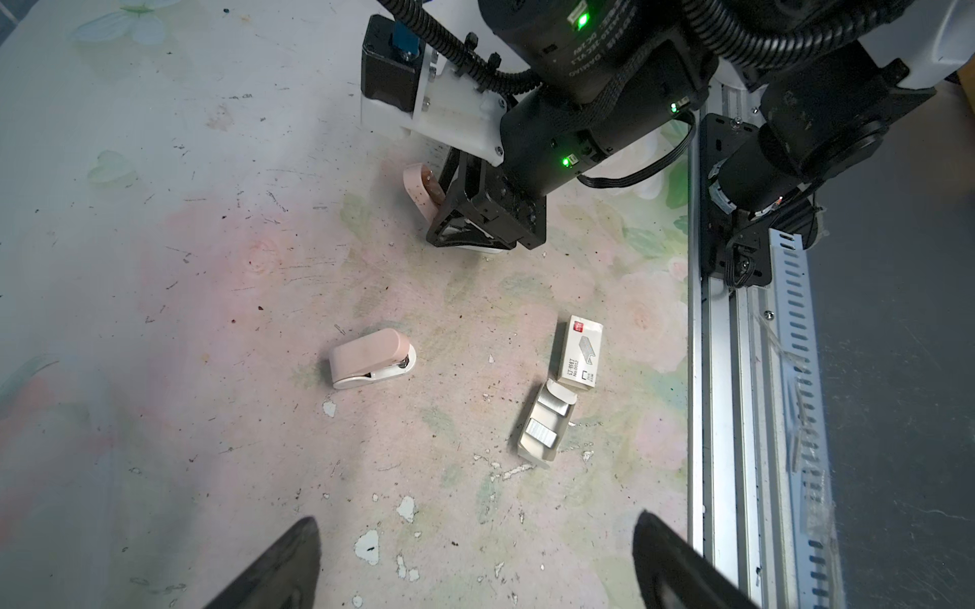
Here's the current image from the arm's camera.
Check whether the end effector's approach axis comes within 0.04 m of the stapler located at column 377, row 356. Write 1 for yes and 0 for no.
=> 0
Shift the hand to face the ribbed black hose located at column 509, row 83: how much over and up or down?
=> 0.022 m right; 0.118 m up
After a 0.09 m push forward along its pointing axis, is the end effector still shy of the stapler located at column 377, row 356? Write 1 for yes and 0 for no.
=> 1
Determine the axial distance between the fingertips and the ribbed black hose located at column 509, row 83.
=> Roughly 0.159 m
